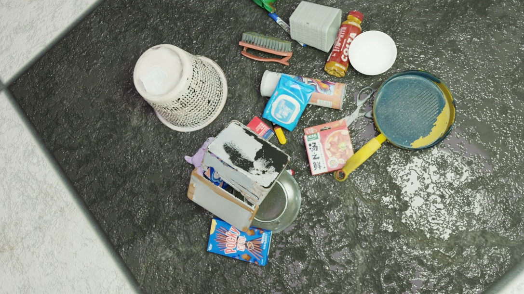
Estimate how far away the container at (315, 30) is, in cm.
116.9
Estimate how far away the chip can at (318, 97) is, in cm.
115.2
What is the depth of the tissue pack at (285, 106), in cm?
111.5
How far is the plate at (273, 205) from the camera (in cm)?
112.3
